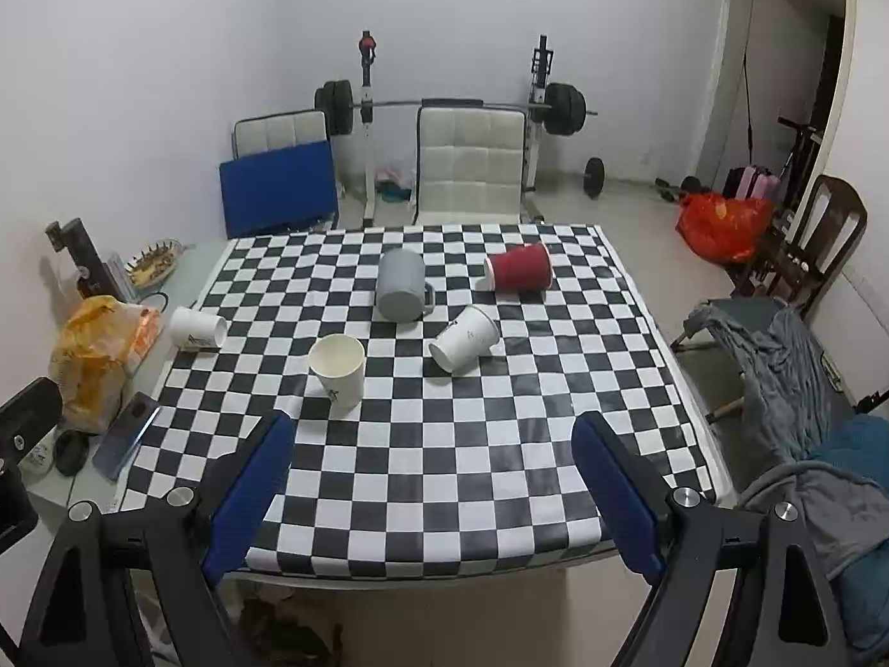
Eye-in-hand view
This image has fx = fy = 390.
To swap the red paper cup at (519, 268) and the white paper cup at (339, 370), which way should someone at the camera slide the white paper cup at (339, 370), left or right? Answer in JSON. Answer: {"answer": "right"}
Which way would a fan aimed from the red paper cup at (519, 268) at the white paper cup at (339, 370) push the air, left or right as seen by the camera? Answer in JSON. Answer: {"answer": "left"}
